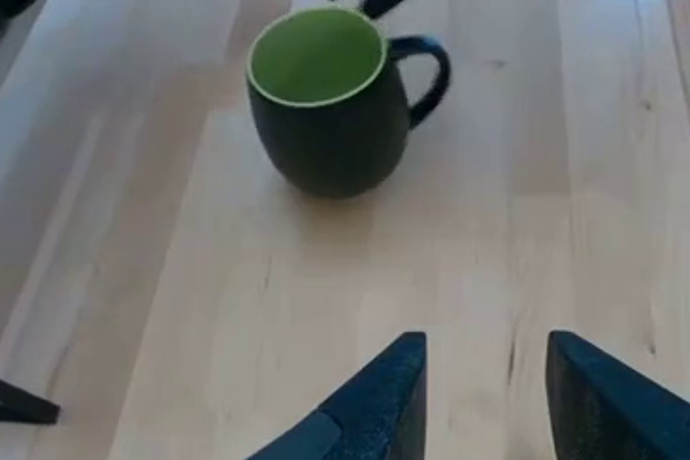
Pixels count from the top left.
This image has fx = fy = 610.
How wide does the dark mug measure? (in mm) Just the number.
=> 104
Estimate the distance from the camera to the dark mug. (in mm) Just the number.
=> 350
